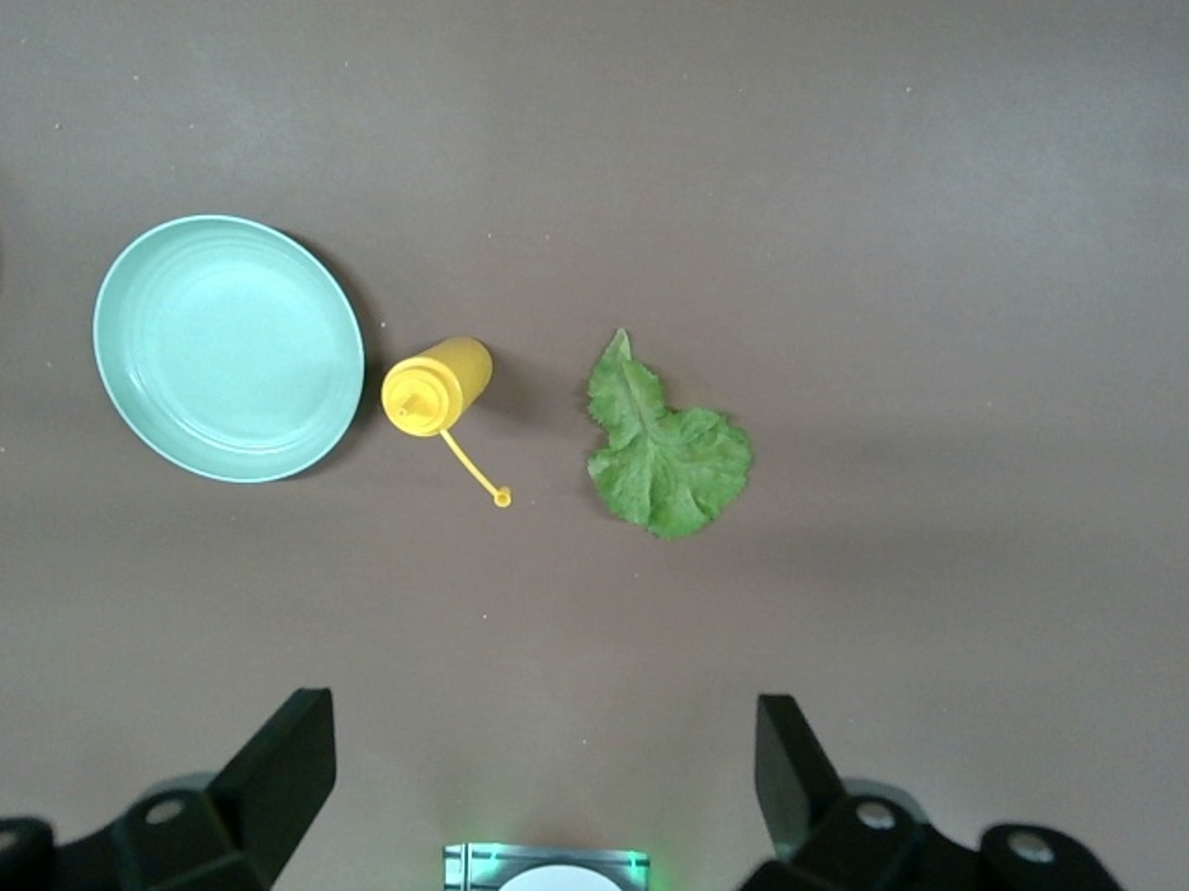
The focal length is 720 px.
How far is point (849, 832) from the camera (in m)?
0.101
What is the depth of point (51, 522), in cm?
59.0
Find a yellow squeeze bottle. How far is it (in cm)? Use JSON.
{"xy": [428, 390], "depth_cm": 40.7}
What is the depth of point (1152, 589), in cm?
60.7
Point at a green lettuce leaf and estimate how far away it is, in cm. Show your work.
Location: (671, 468)
Edge pixels: (590, 397), (722, 508)
Apparent size = sqrt((722 - 590)^2 + (508 - 397)^2) = 172 px
Actual size ≈ 14.0 cm
Depth = focal length * actual size / apparent size = 720 * 14.0 / 172 = 58.6 cm
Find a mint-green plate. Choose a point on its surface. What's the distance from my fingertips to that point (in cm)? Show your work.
Where the fingertips would meet: pixel (551, 710), depth ≈ 16.4 cm
Mint-green plate: pixel (229, 344), depth ≈ 54.7 cm
Ahead = object depth - fingertip depth = 54.7 - 16.4 = 38.3 cm
Right of the fingertips ≈ -27.2 cm
Down from the fingertips ≈ -14.0 cm
Straight-line distance = sqrt(ahead^2 + right^2 + down^2) = sqrt(38.3^2 + (-27.2)^2 + (-14.0)^2) = 49.0 cm
